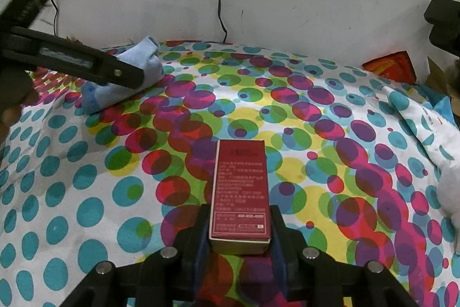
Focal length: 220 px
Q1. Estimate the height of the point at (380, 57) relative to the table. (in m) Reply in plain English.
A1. It's 0.026 metres up.

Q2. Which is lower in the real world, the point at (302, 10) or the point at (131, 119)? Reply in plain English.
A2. The point at (131, 119) is lower.

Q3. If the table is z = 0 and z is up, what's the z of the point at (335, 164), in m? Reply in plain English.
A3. It's 0.000 metres up.

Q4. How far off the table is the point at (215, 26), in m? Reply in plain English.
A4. Its height is 0.028 metres.

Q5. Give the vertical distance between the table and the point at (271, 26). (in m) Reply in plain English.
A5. Its height is 0.035 metres.

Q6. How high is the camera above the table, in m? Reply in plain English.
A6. It's 0.126 metres up.

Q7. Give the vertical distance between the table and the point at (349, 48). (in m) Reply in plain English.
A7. Its height is 0.025 metres.

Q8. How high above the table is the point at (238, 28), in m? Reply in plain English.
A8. Its height is 0.027 metres.

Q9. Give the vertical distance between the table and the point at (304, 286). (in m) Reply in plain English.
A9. Its height is 0.047 metres.

